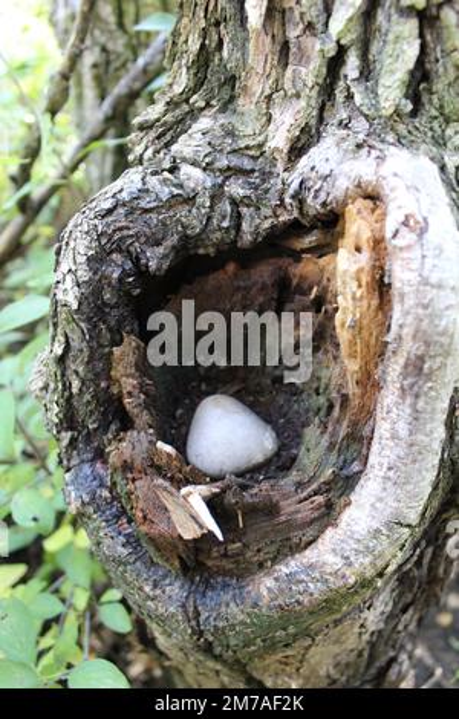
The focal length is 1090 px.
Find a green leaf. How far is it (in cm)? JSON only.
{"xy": [97, 675], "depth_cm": 61.8}
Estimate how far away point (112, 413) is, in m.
0.651
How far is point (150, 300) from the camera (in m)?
0.675
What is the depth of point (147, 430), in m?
0.638
